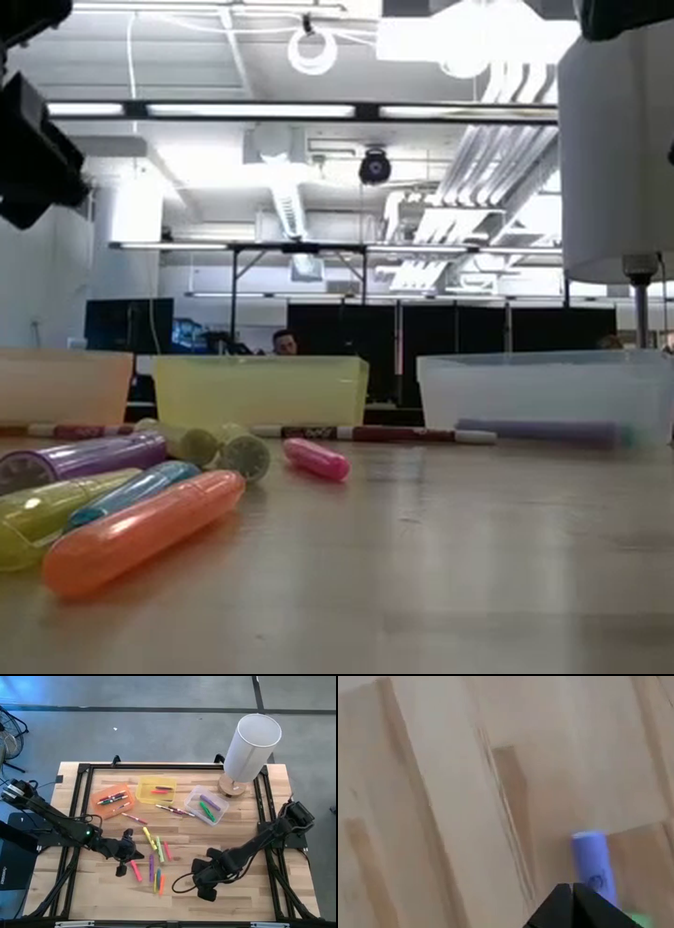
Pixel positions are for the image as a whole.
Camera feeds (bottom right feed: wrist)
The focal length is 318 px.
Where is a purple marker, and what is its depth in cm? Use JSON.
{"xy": [594, 866], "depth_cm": 16.4}
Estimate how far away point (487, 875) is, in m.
0.185
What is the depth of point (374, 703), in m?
0.178
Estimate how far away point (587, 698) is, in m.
0.166
